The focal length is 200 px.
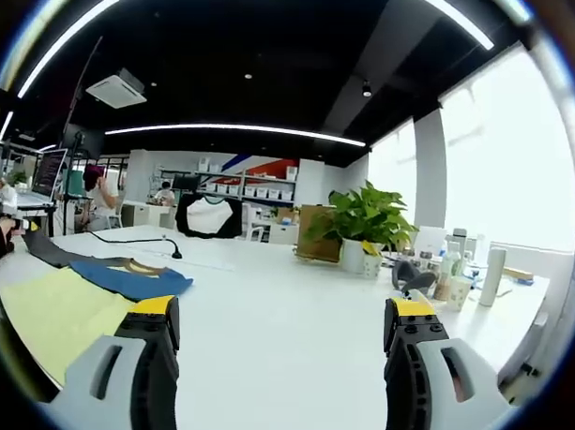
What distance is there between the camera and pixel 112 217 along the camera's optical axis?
168.8 cm

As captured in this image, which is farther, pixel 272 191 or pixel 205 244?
pixel 272 191

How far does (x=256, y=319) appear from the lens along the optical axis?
32.4 cm

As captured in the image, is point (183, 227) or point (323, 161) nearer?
point (183, 227)

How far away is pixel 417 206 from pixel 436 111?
1367 mm

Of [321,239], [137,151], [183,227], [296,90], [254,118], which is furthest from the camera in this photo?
[137,151]

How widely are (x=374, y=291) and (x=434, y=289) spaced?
19.4 centimetres

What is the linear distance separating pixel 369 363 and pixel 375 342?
6.2 cm

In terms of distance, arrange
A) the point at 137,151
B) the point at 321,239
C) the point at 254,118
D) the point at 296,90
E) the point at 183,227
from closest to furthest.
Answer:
the point at 321,239, the point at 183,227, the point at 296,90, the point at 254,118, the point at 137,151

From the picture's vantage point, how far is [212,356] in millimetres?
200

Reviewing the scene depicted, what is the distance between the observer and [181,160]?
520.6cm

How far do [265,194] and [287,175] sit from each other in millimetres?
778

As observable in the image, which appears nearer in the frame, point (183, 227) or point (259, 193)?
point (183, 227)

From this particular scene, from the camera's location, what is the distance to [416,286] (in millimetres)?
433

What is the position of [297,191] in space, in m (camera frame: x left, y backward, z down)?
(-0.276, -5.274, -0.628)

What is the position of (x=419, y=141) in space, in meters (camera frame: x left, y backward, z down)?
(-1.937, -2.268, -1.051)

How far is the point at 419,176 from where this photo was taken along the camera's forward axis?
2301mm

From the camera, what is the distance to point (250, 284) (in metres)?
0.501

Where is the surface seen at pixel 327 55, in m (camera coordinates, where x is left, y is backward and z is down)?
(-0.484, -1.705, -1.842)

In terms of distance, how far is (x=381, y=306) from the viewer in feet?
1.343

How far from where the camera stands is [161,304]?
0.085m

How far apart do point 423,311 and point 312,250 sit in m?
0.847

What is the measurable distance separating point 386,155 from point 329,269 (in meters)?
3.442
